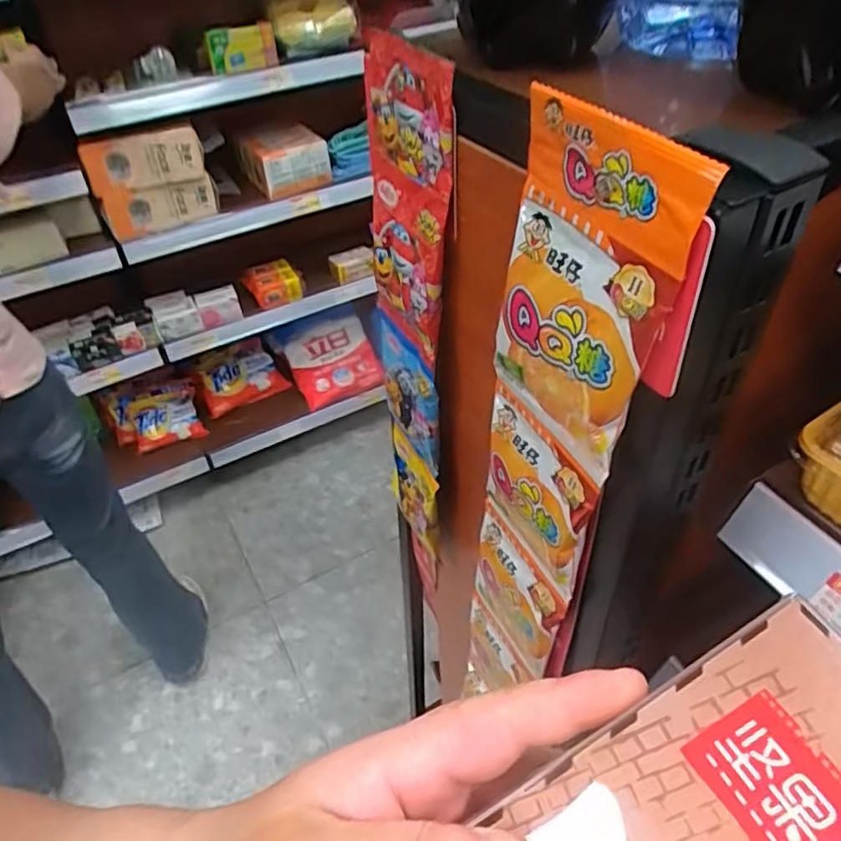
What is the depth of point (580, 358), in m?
0.28
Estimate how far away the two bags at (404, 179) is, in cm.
38.3
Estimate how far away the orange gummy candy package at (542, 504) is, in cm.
36.5
